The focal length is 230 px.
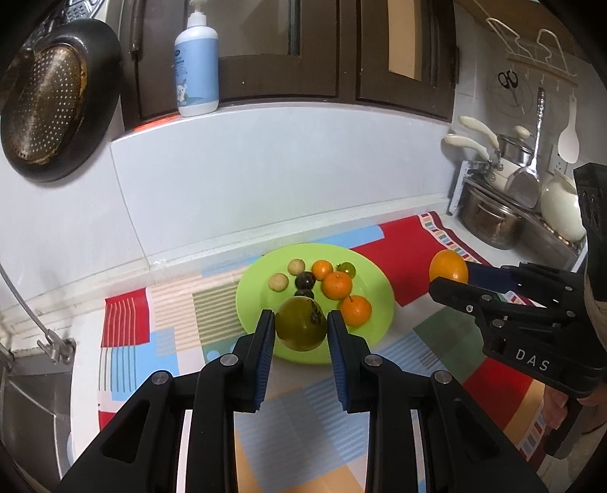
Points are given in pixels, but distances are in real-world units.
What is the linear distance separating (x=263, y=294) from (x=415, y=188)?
0.412 meters

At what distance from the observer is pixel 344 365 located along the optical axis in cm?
7.9

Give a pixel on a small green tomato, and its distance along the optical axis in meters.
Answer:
(346, 268), 0.342 meters

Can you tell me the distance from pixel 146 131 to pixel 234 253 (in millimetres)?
229

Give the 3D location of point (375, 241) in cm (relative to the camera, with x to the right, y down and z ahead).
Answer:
(14.4, -3.1, 43.5)

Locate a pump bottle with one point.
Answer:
(196, 65)

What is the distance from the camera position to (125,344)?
0.798 ft

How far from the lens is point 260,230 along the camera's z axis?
0.374 metres

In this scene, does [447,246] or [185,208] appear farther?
[447,246]

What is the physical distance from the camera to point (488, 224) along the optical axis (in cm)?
42.7

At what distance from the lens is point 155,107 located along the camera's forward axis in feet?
0.793

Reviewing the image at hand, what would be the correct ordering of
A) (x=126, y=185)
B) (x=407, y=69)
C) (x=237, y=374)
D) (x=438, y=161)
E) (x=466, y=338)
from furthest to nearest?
(x=438, y=161) > (x=407, y=69) > (x=466, y=338) > (x=126, y=185) > (x=237, y=374)

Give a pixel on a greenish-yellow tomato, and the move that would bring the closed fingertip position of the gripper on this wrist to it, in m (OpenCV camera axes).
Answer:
[301, 323], offset (0.000, -0.002, -0.020)

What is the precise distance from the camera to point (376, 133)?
1.153 feet

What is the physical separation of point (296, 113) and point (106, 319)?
423mm

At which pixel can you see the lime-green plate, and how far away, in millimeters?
(374,284), 333 millimeters

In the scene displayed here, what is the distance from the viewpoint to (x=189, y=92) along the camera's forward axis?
21.4cm

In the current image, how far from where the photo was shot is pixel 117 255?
28.2 cm

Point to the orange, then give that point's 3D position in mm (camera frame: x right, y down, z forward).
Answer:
(448, 266), at (105, 7, 142)

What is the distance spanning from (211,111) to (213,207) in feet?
0.461

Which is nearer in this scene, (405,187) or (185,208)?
(185,208)

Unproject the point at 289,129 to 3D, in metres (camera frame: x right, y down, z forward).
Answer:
(-0.016, -0.182, 0.295)
